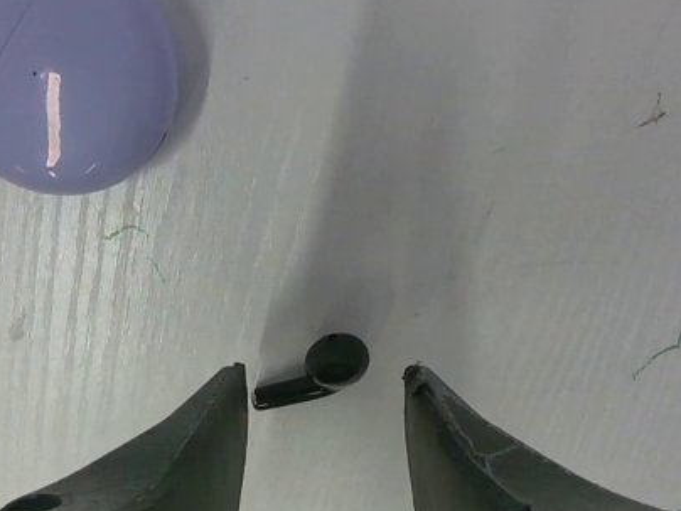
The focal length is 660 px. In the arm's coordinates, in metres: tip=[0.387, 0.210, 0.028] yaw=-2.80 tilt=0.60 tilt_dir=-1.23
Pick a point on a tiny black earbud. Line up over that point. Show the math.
Tiny black earbud: at (336, 361)
Going straight down, the gripper lands at: (325, 362)
Gap right in the image: about 0.003 m
Gap up in the image: about 0.000 m
Image right, in the arm's axes = (cos(yaw), sin(yaw)) = (cos(-2.80), sin(-2.80)) = (-0.942, -0.335)
Image up, in the arm's axes = (-sin(yaw), cos(yaw)) = (0.335, -0.942)
Move = gap right * image right + gap up * image up = 0.003 * (-0.942, -0.335) + 0.000 * (0.335, -0.942) = (-0.003, -0.001) m
Goal = tip + move = (0.387, 0.210) + (-0.003, -0.001) = (0.384, 0.209) m
Length of the move = sqrt((-0.003)^2 + (-0.001)^2) = 0.003 m
Lined up to begin with (within 0.02 m)? 0.003 < 0.02, so yes
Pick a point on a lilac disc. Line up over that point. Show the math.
Lilac disc: at (48, 48)
Going straight down, the gripper lands at: (325, 362)
Gap right in the image: about -0.053 m
Gap up in the image: about 0.070 m
Image right, in the arm's axes = (cos(yaw), sin(yaw)) = (cos(-2.80), sin(-2.80)) = (-0.942, -0.335)
Image up, in the arm's axes = (-sin(yaw), cos(yaw)) = (0.335, -0.942)
Move = gap right * image right + gap up * image up = -0.053 * (-0.942, -0.335) + 0.070 * (0.335, -0.942) = (0.073, -0.048) m
Goal = tip + move = (0.387, 0.210) + (0.073, -0.048) = (0.460, 0.162) m
Length of the move = sqrt(0.073^2 + (-0.048)^2) = 0.087 m
Lined up to begin with (within 0.02 m)? 0.087 >= 0.02, so no
